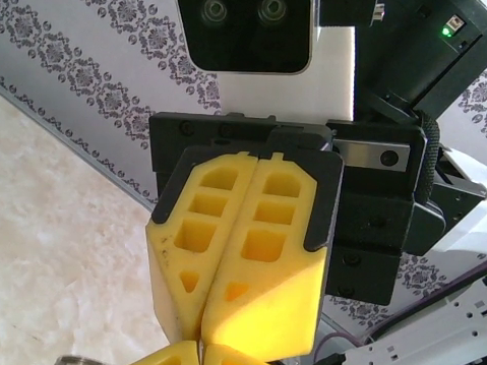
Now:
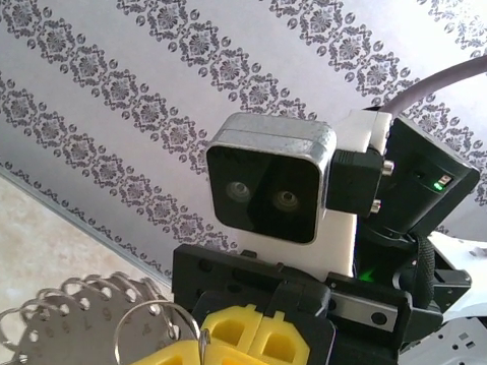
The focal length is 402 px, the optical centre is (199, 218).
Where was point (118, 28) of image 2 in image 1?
out of view
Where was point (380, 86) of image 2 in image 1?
hidden
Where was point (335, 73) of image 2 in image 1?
hidden
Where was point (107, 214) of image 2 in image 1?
[136, 167]
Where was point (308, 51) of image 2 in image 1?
out of view
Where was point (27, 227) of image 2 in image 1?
[59, 174]
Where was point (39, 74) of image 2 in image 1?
[75, 17]
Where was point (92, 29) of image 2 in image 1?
out of view
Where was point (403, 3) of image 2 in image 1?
out of view
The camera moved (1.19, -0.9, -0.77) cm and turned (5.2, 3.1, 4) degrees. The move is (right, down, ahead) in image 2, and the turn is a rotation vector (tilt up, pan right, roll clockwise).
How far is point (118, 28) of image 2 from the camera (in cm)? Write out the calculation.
In image 1: out of view, so can't triangulate
Depth ≈ 60.1 cm
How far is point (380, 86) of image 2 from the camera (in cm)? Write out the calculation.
In image 1: hidden, so can't triangulate
Depth ≈ 61.1 cm
